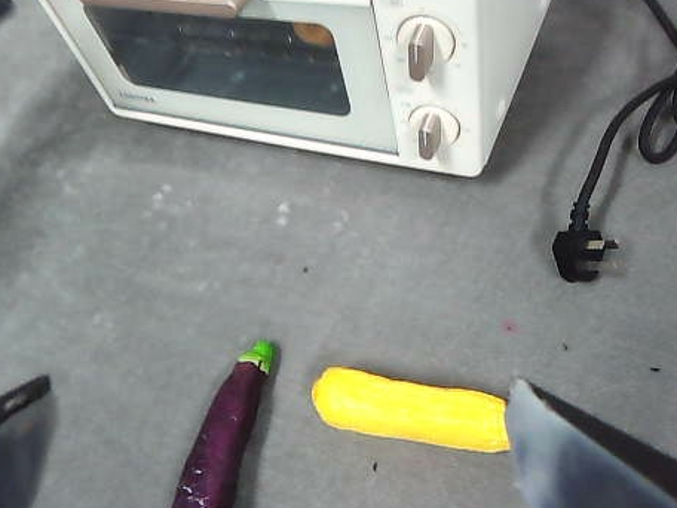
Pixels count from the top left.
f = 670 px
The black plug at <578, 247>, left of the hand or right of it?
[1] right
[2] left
[1] right
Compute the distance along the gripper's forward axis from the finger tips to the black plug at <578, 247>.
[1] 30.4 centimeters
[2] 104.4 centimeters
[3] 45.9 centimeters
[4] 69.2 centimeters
[1] 30.4 centimeters
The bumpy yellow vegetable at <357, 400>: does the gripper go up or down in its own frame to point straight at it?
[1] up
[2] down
[2] down
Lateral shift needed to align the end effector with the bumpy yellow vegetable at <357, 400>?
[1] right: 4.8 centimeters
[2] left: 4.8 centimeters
[1] right: 4.8 centimeters
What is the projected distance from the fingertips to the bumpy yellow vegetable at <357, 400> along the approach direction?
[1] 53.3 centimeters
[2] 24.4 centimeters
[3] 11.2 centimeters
[2] 24.4 centimeters
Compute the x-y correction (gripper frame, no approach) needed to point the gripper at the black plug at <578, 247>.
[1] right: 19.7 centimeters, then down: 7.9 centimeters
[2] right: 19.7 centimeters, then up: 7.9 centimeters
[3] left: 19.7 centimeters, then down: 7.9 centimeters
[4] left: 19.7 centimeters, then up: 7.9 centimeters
[1] right: 19.7 centimeters, then down: 7.9 centimeters
